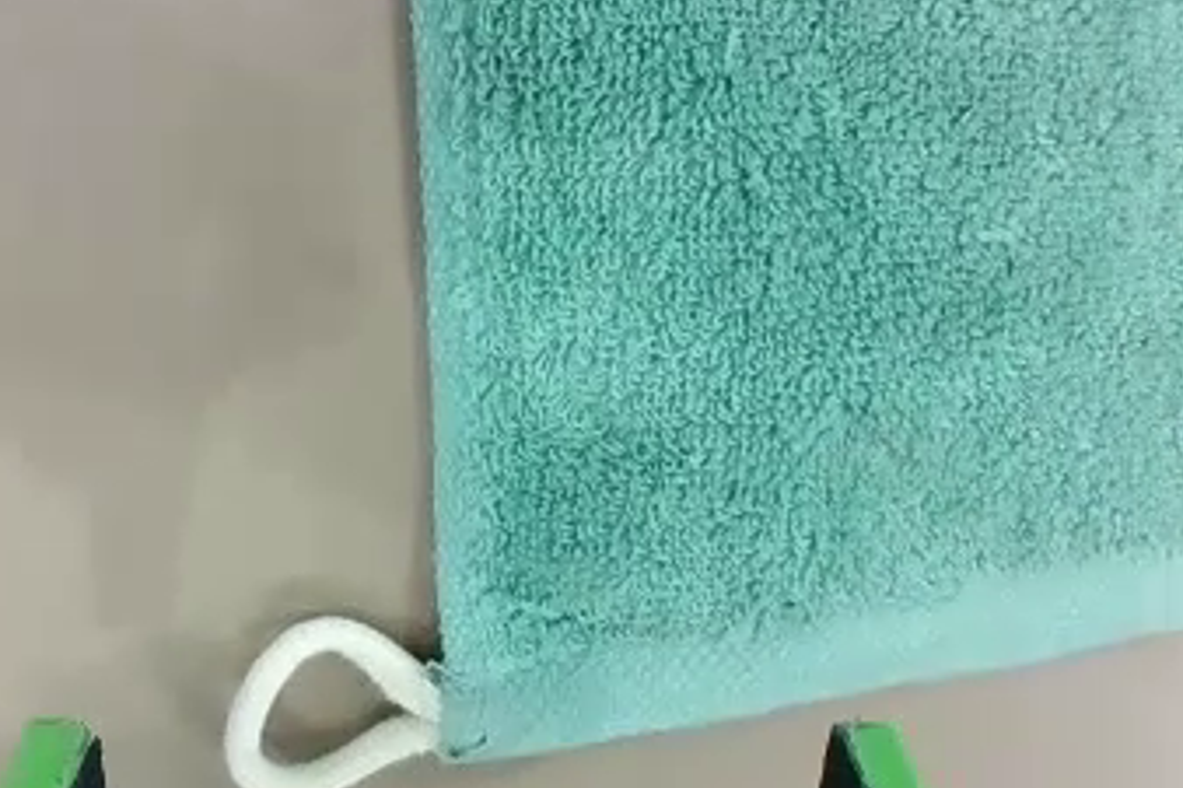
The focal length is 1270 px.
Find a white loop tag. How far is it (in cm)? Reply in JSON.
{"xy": [407, 737], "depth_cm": 17.5}
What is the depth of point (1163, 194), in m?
0.159
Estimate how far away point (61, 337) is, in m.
0.147
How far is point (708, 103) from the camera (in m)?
0.145
